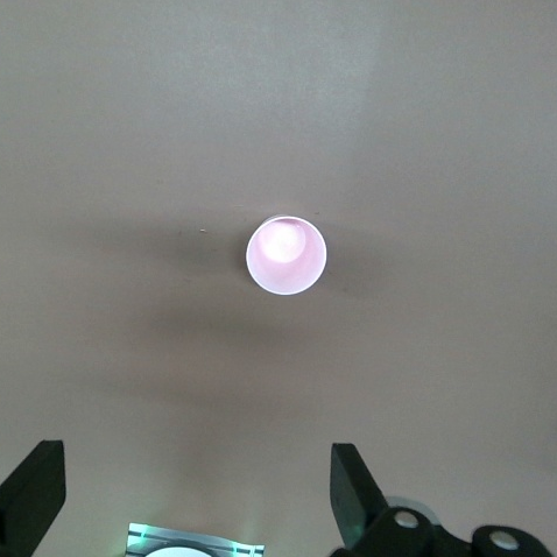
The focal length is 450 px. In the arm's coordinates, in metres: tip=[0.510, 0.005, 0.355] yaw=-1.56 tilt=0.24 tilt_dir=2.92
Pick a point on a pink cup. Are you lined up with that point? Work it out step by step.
Pink cup: pixel (286, 253)
Going straight down, the gripper lands at: (236, 233)
Gap right in the image ~ 0.056 m
Gap up in the image ~ -0.023 m
Image right, in the arm's axes = (cos(yaw), sin(yaw)) = (cos(-1.56), sin(-1.56)) = (0.011, -1.000)
Image up, in the arm's axes = (-sin(yaw), cos(yaw)) = (1.000, 0.011)
Move = gap right * image right + gap up * image up = 0.056 * (0.011, -1.000) + (-0.023) * (1.000, 0.011) = (-0.022, -0.056) m
Target = tip + move = (0.510, 0.005) + (-0.022, -0.056) = (0.488, -0.051) m
Distance to move = sqrt((-0.022)**2 + (-0.056)**2) = 0.060 m
Lined up (within 0.02 m)? 0.060 >= 0.02, so no
